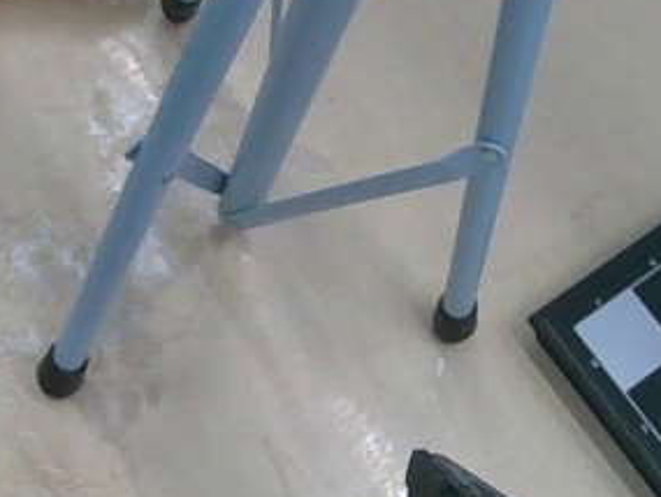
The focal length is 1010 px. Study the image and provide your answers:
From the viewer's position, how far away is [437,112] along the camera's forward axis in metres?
0.52

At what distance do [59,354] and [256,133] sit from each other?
11.9 centimetres

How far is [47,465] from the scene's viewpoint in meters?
0.41

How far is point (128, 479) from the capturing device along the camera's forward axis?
412 mm

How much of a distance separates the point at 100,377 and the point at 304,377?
0.297ft

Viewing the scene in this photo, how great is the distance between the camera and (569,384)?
47.6cm

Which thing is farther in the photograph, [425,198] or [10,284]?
[425,198]

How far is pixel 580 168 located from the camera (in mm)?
524

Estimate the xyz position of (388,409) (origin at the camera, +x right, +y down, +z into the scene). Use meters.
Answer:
(0.025, 0.072, 0.452)

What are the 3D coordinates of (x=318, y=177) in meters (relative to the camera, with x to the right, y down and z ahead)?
(-0.007, -0.033, 0.488)

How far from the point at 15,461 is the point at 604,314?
0.27 m

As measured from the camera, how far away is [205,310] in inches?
17.67

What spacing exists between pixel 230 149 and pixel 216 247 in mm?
50

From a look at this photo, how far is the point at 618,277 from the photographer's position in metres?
0.48

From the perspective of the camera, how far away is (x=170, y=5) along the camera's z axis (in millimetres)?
496

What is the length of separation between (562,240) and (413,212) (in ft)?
0.24

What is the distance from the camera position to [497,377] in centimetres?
47.1

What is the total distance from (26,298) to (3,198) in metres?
0.05

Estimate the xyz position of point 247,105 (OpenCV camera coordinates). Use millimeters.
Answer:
(-42, -68, 492)

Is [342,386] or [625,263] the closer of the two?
[342,386]
